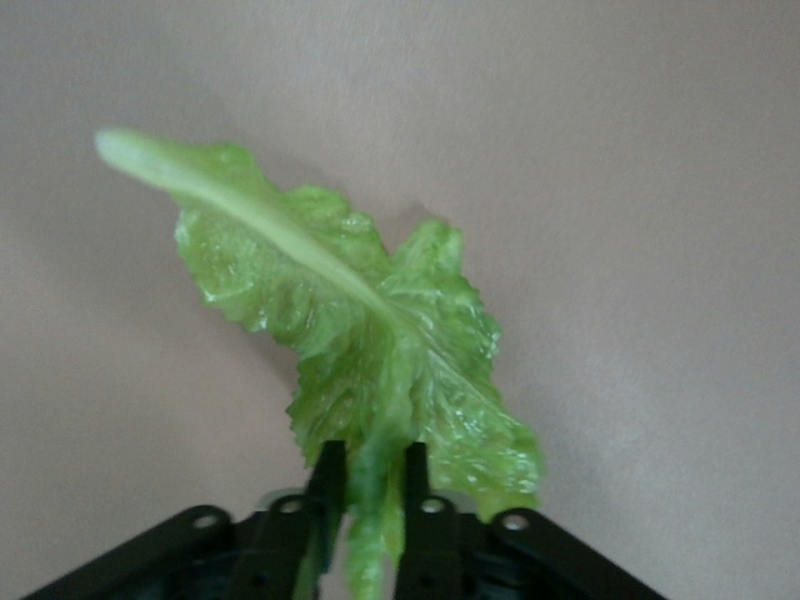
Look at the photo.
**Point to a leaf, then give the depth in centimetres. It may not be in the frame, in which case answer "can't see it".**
364,330, 15.4 cm

